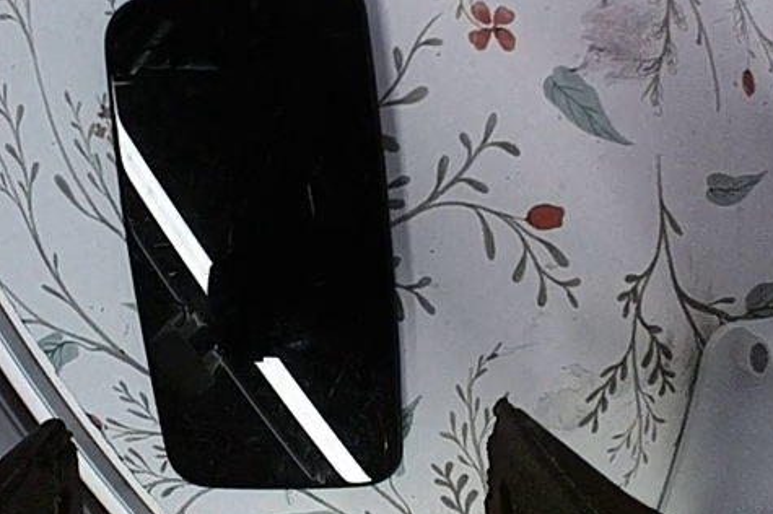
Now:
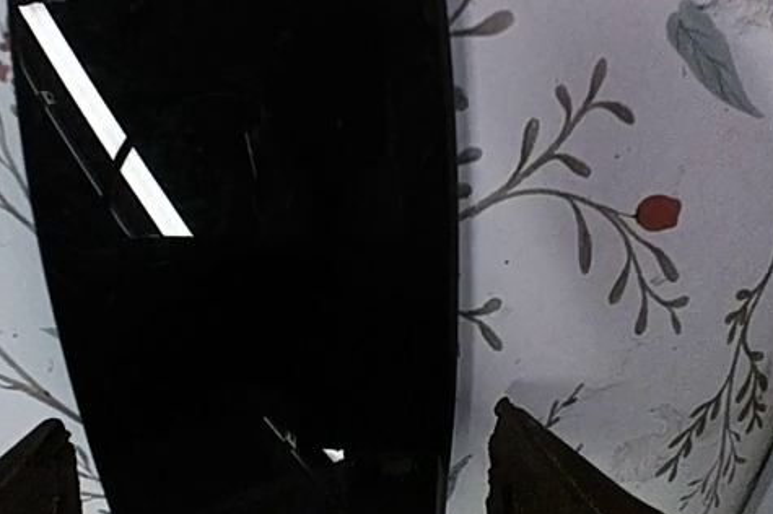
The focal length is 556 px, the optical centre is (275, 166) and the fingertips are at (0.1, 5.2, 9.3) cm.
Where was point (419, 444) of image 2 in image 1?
[377, 382]
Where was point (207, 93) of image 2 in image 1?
[234, 145]
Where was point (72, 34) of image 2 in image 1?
[151, 109]
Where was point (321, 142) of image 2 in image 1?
[303, 174]
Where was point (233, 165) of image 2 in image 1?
[251, 187]
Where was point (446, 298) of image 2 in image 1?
[387, 278]
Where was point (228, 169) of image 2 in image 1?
[248, 192]
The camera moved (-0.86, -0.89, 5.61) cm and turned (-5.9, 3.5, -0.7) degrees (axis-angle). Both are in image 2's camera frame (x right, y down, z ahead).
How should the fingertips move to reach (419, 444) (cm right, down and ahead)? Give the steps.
In image 1: (377, 382)
Lens distortion: too large to triangulate
Depth ≈ 9.4 cm
Right of the camera ≈ 2.7 cm
Down from the camera ≈ 5.3 cm
Offset = (right, down, depth) - fingertips = (2.7, 5.3, 9.4) - (0.1, 5.2, 9.3) = (2.6, 0.1, 0.1) cm
Would closing now pinch that exact spot? maybe
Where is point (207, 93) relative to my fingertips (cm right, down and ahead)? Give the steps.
In image 1: (234, 145)
Lens distortion: small
Without the rotation = (234, 145) rotated by (5.9, -3.5, 0.7) degrees = (200, 86)
Disparity in x = 200 - 207 = -7 px, too small to triangulate
Depth ≈ 8.6 cm
Right of the camera = (x - centre x) * depth / focal length = (207 - 275) * 8.6 / 556 = -1.1 cm
Down from the camera = (y - centre y) * depth / focal length = (93 - 166) * 8.6 / 556 = -1.1 cm
Offset = (right, down, depth) - fingertips = (-1.1, -1.1, 8.6) - (0.1, 5.2, 9.3) = (-1.2, -6.3, -0.7) cm
Would closing now pinch that exact spot? no
